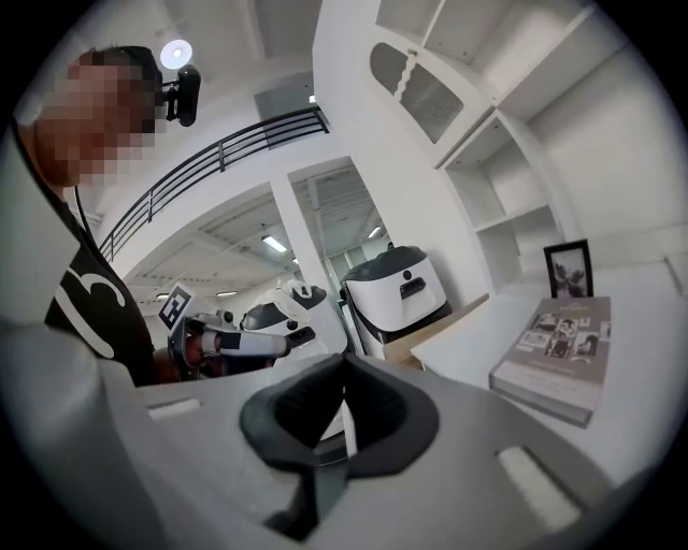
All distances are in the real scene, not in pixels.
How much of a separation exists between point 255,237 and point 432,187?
10.942ft

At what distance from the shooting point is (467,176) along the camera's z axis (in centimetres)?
48.2

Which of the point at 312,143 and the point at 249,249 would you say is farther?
the point at 249,249

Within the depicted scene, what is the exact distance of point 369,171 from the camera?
150.8cm

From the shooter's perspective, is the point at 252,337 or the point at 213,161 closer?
the point at 252,337

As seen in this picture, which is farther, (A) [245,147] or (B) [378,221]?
(B) [378,221]

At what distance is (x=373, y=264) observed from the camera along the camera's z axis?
0.903 metres

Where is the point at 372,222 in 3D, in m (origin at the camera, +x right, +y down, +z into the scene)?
(0.749, -1.443, 4.374)

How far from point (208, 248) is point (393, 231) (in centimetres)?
332.4

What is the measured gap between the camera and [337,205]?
3.357 metres

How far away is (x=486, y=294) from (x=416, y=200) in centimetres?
75.3

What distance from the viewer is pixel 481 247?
0.461 metres

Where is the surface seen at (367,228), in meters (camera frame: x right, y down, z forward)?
(0.592, -1.277, 4.351)

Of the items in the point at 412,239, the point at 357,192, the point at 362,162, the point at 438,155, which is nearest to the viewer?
the point at 438,155

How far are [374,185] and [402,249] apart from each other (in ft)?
3.327

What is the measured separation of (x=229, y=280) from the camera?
4.417 m

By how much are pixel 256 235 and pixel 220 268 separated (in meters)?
1.547

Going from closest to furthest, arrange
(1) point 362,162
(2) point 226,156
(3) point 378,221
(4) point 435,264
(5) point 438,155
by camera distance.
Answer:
(5) point 438,155 < (4) point 435,264 < (1) point 362,162 < (2) point 226,156 < (3) point 378,221

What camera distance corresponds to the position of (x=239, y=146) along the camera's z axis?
178.7 centimetres

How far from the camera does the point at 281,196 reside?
1.639 m

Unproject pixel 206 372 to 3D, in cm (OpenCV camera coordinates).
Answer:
(-18.1, 12.8, 15.4)

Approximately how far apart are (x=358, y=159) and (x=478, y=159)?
1496mm

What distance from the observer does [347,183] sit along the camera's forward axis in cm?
272.9
